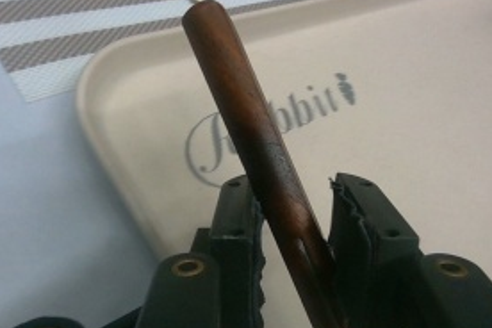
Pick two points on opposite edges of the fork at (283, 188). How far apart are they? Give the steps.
Actual size: about 1.0 cm
Edges: (259, 199), (300, 182)
Size in the image = sqrt((300 - 259)^2 + (199 - 182)^2) = 44 px
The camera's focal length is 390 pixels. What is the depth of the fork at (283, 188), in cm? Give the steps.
Distance from the camera = focal length * actual size / size in the image = 390 * 1.0 / 44 = 8.9 cm
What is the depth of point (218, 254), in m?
0.077
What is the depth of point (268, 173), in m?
0.087
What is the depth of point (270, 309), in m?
0.130
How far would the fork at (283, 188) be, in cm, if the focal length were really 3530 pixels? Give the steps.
Distance from the camera = focal length * actual size / size in the image = 3530 * 1.0 / 44 = 80.2 cm
